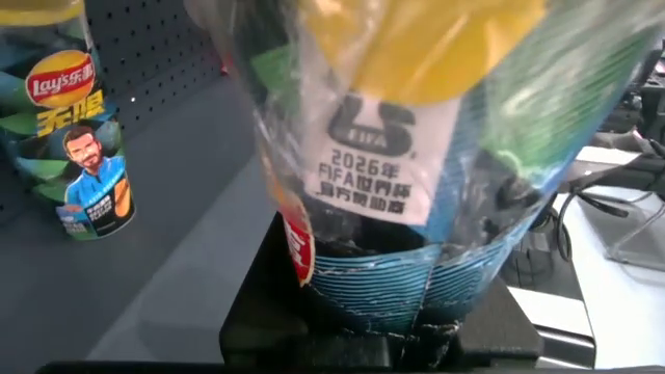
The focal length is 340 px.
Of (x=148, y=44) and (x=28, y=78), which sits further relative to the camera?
(x=148, y=44)

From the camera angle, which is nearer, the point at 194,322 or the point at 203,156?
the point at 194,322

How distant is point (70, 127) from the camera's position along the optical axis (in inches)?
10.16

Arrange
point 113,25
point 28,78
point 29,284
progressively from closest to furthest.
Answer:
point 28,78
point 29,284
point 113,25

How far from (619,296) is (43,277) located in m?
1.259

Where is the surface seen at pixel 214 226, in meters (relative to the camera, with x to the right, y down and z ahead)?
(-0.122, 0.037, 0.356)

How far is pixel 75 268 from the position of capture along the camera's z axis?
0.958 feet

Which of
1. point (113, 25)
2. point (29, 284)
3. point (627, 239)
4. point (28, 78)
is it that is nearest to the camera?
point (28, 78)

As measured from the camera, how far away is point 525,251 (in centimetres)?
43.8

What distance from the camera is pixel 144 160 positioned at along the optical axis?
411mm

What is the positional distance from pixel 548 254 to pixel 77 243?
52.4 cm

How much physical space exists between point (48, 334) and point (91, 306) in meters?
0.030

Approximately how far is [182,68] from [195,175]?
0.639ft

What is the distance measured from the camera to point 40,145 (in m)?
0.246

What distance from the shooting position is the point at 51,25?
0.210 meters

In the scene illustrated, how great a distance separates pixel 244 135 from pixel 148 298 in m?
0.270

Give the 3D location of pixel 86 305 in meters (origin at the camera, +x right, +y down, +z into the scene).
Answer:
(-0.196, 0.092, 0.271)

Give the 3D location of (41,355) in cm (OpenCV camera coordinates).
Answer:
(-20.5, 11.6, 23.9)

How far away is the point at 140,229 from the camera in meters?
0.336

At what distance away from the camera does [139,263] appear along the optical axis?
308 millimetres

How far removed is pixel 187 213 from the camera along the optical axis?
362 mm

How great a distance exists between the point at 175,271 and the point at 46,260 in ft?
0.351
